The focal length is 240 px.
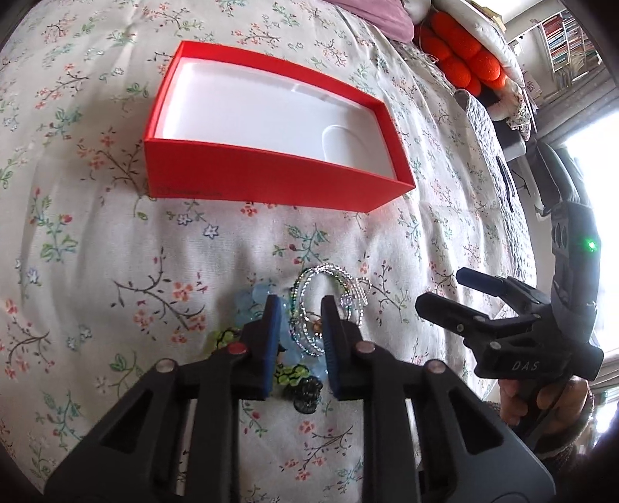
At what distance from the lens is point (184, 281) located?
12.0 cm

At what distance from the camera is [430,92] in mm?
352

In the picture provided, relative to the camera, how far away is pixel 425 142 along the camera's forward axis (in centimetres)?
31.5

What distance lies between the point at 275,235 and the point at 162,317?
0.088 metres

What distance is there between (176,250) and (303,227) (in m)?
0.087

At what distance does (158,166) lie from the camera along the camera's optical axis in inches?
3.83

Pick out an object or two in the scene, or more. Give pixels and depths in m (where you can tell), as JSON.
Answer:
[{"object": "empty red box", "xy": [271, 178], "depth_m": 0.130}, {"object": "beaded bracelets", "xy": [329, 294]}]

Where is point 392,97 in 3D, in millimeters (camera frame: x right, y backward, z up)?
(145, -299, 228)

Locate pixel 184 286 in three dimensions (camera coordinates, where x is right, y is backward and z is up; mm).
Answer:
(-63, -119, -23)

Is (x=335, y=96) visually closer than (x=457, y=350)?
Yes

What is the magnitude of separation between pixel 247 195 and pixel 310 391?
0.422ft

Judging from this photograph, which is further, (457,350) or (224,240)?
(457,350)

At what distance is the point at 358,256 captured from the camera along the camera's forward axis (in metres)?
0.185

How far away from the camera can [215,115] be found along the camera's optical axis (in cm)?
12.0

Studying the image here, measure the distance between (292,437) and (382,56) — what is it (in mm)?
506

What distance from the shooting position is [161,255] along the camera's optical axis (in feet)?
0.384

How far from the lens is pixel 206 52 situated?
0.366ft

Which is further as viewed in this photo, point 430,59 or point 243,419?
point 430,59
